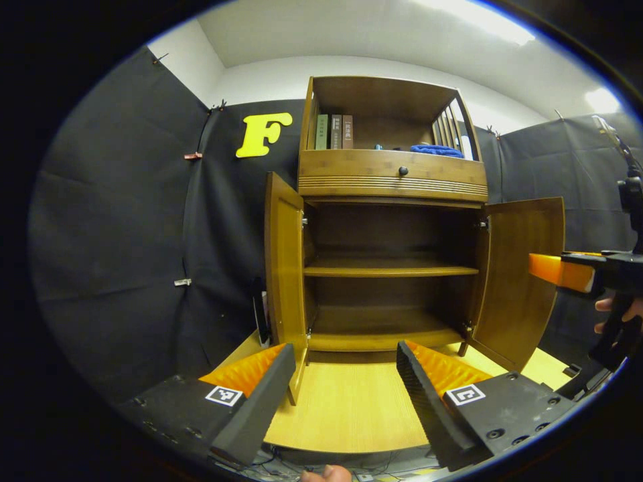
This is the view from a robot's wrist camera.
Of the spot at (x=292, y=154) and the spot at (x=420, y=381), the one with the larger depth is the spot at (x=292, y=154).
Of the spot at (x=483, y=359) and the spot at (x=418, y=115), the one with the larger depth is the spot at (x=418, y=115).
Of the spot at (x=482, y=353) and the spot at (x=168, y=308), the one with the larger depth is the spot at (x=168, y=308).
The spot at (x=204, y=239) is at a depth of 992 millimetres.
